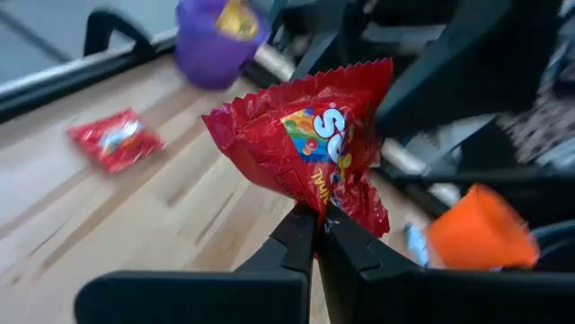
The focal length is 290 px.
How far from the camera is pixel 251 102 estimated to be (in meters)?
0.113

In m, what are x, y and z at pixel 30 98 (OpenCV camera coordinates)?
(-0.276, -0.070, 0.307)

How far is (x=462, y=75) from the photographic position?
10.7 centimetres

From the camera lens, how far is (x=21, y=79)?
1.044ft

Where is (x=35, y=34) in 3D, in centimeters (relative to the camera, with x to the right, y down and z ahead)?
(-129.2, -66.0, 146.7)

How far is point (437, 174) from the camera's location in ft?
1.936

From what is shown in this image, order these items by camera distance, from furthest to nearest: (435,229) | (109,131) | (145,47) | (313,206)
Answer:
(435,229), (145,47), (109,131), (313,206)

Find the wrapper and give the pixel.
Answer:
[331, 200]

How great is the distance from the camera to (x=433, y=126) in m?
0.110

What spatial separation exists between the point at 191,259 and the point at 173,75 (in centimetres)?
31.1

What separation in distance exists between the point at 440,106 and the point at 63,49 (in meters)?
1.954

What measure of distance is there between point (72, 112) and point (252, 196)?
239 mm

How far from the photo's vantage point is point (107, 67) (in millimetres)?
393

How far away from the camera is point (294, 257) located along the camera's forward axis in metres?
0.064

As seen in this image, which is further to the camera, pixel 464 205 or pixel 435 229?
pixel 435 229

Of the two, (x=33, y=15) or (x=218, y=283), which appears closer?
(x=218, y=283)

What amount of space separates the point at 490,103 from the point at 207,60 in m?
0.416

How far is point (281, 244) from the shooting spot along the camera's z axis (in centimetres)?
7.0

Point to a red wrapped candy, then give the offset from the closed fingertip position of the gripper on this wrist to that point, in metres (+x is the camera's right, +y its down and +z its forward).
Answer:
[305,143], offset (-0.004, -0.026, -0.010)
